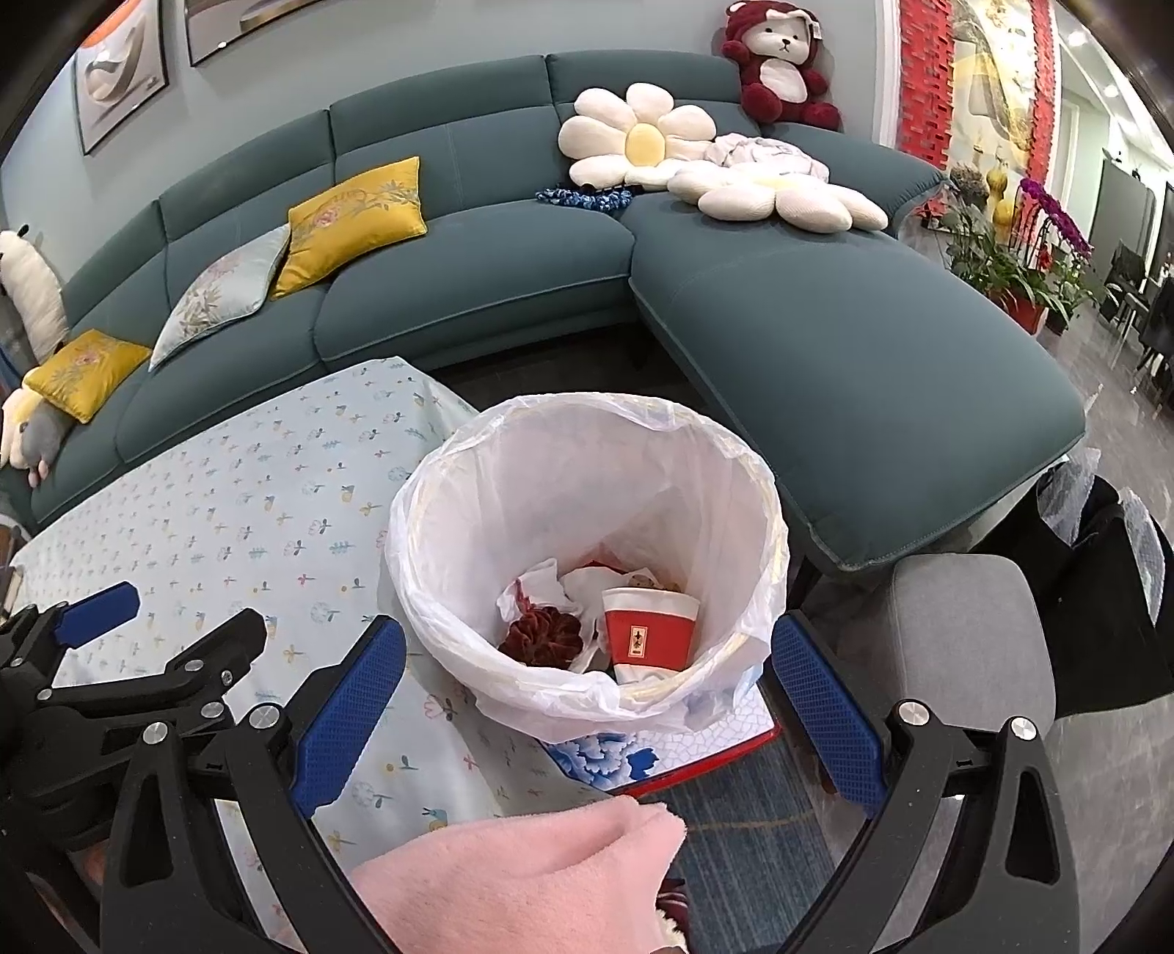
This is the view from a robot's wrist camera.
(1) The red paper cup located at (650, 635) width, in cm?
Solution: 8.3 cm
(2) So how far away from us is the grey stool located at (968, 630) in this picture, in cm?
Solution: 37.8 cm
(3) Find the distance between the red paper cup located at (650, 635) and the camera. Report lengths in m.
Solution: 0.382 m
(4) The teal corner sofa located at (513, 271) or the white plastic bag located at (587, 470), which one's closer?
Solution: the white plastic bag
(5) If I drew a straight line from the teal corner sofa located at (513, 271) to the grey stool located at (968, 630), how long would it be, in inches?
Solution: 37.9 in
